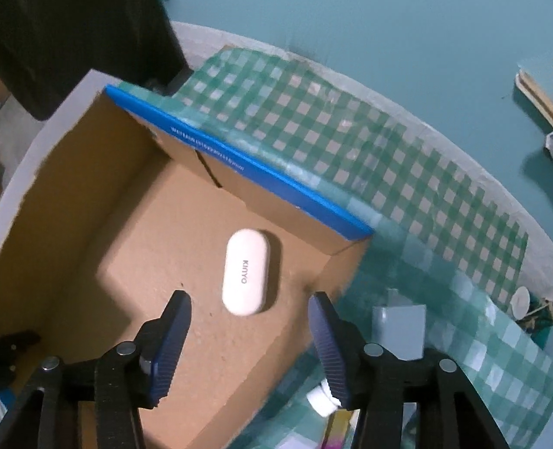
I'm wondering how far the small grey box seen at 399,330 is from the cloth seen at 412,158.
54 cm.
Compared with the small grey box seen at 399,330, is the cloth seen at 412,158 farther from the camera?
Yes.
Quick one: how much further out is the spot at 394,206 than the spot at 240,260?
38 cm.
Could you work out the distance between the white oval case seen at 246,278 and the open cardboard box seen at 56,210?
18 cm.
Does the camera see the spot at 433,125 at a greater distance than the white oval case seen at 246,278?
Yes.
